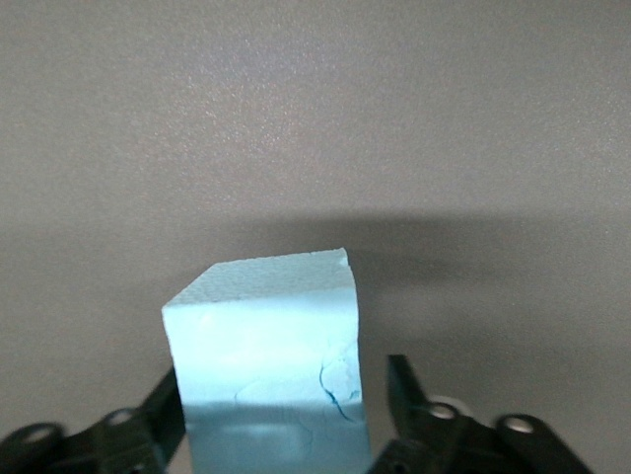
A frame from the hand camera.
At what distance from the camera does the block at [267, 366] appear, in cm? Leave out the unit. 10.5
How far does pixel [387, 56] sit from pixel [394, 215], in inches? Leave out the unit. 2.5
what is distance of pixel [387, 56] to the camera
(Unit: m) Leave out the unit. 0.152
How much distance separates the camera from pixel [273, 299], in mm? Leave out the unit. 103
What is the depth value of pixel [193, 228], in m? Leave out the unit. 0.164
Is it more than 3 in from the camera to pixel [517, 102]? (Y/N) Y.
